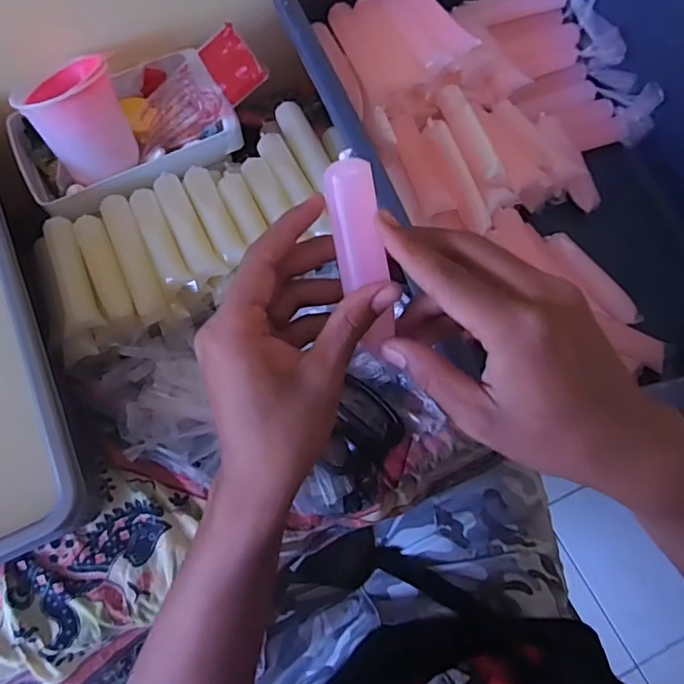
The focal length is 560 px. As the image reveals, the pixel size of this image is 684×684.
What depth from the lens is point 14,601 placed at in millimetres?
439

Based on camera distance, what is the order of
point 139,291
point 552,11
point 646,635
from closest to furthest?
1. point 139,291
2. point 552,11
3. point 646,635

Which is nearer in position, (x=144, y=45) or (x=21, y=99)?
(x=21, y=99)

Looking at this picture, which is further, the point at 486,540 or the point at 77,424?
the point at 486,540

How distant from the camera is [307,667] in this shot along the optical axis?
1.702 feet

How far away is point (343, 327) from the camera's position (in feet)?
0.94

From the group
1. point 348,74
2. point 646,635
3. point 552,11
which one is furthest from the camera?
point 646,635

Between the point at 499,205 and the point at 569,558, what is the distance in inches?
32.32

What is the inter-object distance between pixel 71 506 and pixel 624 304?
0.49 meters

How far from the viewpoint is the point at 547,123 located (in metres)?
0.58

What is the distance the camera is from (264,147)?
0.52m

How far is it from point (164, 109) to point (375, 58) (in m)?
0.21

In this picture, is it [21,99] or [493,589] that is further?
[493,589]

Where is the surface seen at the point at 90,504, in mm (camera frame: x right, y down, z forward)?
(-213, 138, 465)

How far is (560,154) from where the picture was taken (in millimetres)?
558

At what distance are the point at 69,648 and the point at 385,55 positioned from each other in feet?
1.95

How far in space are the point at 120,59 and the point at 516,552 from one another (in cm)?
63.5

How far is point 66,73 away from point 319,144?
226 millimetres

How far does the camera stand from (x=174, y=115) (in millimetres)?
510

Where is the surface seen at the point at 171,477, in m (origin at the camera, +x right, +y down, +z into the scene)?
(-0.148, 0.118, 0.479)

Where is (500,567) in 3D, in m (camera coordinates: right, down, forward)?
(0.155, 0.222, 0.554)

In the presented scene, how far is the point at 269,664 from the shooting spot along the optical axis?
0.52 metres

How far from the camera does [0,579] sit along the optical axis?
44.5 centimetres
